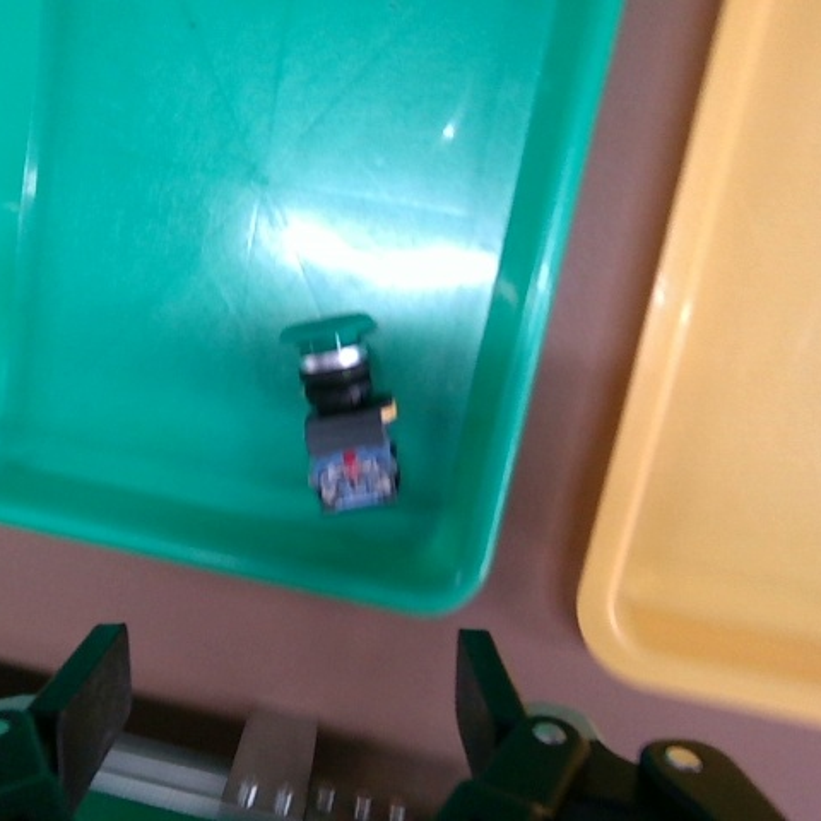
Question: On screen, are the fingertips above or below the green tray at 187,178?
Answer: The fingertips appear below the green tray at 187,178 in the picture.

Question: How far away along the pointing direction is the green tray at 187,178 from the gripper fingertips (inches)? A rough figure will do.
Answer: The green tray at 187,178: 6 in.

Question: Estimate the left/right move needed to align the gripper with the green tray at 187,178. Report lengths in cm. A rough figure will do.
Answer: Maybe 5 cm to the left.

